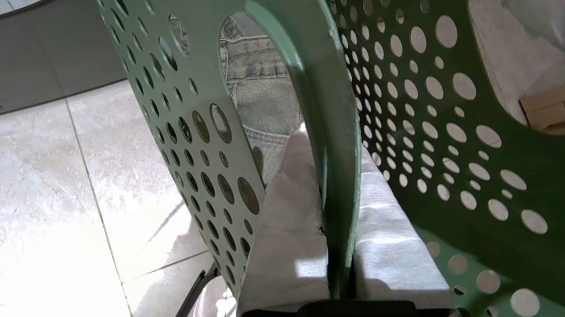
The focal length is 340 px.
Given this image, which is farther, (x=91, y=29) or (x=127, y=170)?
(x=127, y=170)

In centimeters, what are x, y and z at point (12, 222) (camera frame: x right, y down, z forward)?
(-52.6, 12.6, 66.6)

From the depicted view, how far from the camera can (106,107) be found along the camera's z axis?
0.740 m

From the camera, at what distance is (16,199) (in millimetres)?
674

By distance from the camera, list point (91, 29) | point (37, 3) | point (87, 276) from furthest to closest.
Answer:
1. point (87, 276)
2. point (91, 29)
3. point (37, 3)

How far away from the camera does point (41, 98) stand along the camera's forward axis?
665 mm

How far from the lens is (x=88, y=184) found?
0.706 meters

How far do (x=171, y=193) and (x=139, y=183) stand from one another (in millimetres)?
70

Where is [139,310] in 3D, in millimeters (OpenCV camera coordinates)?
(-289, 307, 686)

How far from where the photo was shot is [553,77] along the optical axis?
0.757 metres

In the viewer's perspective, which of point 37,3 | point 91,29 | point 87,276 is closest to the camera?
point 37,3

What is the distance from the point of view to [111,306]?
0.676 metres

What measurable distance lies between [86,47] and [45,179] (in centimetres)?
29.8

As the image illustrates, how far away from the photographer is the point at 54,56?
0.561 metres

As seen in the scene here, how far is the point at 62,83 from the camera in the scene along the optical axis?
25.61 inches

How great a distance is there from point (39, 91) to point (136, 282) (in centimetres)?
41.7

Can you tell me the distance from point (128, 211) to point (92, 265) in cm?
12.2

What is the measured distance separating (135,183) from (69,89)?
0.750ft

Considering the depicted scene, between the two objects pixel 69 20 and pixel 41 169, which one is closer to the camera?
pixel 69 20

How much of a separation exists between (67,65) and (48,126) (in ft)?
0.588

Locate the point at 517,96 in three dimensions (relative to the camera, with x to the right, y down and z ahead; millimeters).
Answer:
(610, -161, 841)

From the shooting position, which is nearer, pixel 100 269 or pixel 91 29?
pixel 91 29

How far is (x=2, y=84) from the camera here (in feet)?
1.860
